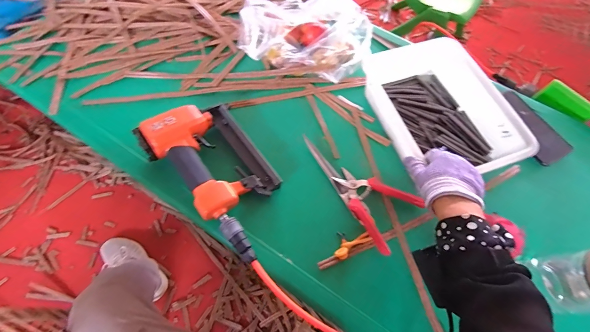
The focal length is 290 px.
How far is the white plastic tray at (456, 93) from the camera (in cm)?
51.9
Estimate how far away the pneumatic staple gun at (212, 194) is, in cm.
46.2
